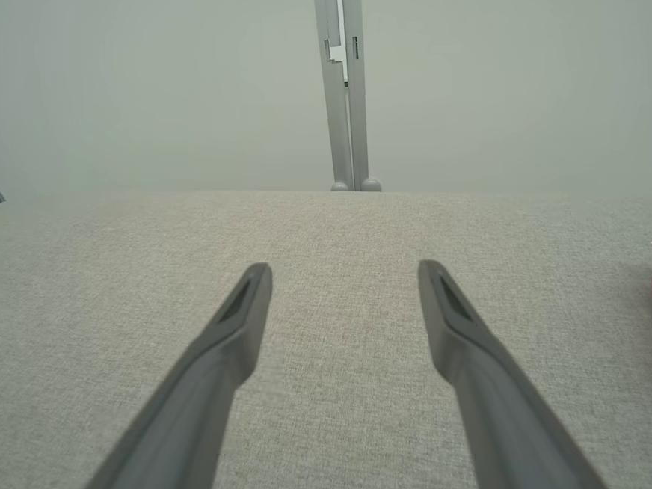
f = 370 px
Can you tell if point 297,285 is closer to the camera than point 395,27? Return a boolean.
True

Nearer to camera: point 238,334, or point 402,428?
Point 238,334

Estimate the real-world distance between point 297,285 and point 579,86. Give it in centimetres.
Approx. 59.7 cm

